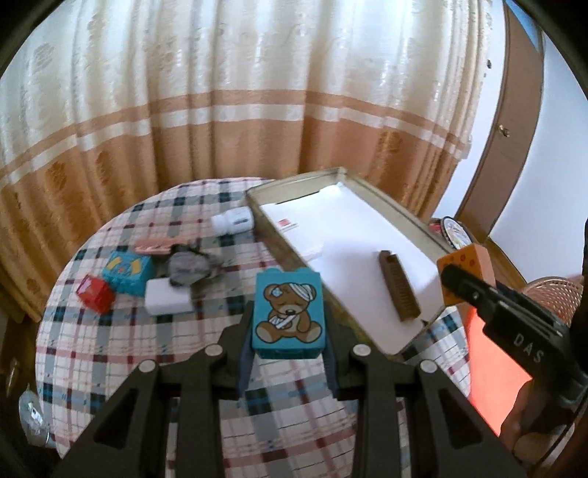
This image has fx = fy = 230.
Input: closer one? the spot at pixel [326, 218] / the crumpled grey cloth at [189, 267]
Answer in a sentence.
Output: From the camera's viewpoint, the closer of the spot at pixel [326, 218] and the crumpled grey cloth at [189, 267] is the crumpled grey cloth at [189, 267].
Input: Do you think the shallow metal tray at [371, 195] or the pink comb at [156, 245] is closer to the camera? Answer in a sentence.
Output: Of the shallow metal tray at [371, 195] and the pink comb at [156, 245], the lower depth value goes to the pink comb.
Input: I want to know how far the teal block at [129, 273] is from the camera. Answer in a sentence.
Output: The teal block at [129, 273] is at a depth of 0.21 m.
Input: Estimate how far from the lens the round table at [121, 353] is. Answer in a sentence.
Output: From where the picture was taken, the round table at [121, 353] is about 0.17 m away.
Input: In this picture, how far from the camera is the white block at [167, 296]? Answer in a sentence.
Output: Measured from the camera, the white block at [167, 296] is 0.21 m away.
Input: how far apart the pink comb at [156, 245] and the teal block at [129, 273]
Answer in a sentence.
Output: The distance from the pink comb at [156, 245] to the teal block at [129, 273] is 0.05 m.
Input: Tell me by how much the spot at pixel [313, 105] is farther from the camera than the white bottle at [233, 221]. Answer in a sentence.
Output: The distance from the camera to the spot at pixel [313, 105] minus the distance to the white bottle at [233, 221] comes out to 0.13 m.
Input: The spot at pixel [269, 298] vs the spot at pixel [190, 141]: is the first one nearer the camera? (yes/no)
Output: Yes
